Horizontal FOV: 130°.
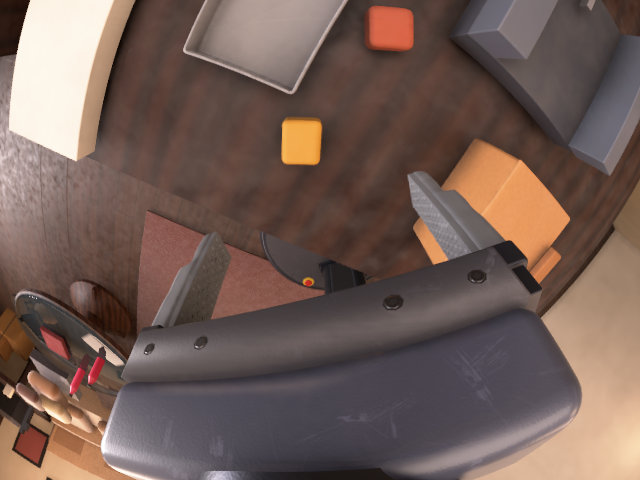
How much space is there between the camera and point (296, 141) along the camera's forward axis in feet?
0.892

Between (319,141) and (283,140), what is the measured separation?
3.6 cm

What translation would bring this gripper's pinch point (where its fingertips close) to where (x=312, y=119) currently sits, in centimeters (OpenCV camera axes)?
(-0.4, -11.0, 11.4)

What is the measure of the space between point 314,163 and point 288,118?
2.15 inches

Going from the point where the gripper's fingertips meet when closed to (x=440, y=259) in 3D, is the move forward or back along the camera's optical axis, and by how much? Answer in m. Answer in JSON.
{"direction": "forward", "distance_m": 0.133}

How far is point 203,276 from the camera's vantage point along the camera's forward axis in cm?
13.1

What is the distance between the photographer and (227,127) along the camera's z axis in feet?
0.942

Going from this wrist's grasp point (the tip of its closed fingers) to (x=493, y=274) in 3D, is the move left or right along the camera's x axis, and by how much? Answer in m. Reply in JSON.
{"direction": "right", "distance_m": 0.044}

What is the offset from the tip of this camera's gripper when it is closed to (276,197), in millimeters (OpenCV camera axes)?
(-49, -39, 182)

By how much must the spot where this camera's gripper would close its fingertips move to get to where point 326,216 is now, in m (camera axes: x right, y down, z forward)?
(0.012, -0.017, 0.199)

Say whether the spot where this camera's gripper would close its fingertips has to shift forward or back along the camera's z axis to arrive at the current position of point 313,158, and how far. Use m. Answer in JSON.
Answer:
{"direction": "forward", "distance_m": 0.127}

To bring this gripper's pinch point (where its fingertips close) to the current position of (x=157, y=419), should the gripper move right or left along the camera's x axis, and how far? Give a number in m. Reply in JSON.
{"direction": "left", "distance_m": 0.033}

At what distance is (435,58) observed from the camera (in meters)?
0.248

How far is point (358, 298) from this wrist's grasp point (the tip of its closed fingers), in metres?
0.095

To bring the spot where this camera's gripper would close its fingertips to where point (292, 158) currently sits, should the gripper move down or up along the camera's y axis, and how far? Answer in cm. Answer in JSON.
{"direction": "up", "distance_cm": 7.1}

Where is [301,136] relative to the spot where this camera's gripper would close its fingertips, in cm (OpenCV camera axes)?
(-1.5, -9.1, 11.4)

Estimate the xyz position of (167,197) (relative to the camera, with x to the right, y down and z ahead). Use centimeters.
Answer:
(-75.8, -21.1, 125.6)

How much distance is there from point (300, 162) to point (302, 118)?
0.047 meters

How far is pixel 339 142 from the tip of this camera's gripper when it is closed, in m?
0.178

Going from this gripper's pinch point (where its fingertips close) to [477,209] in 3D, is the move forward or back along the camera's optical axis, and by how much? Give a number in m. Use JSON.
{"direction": "forward", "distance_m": 0.104}
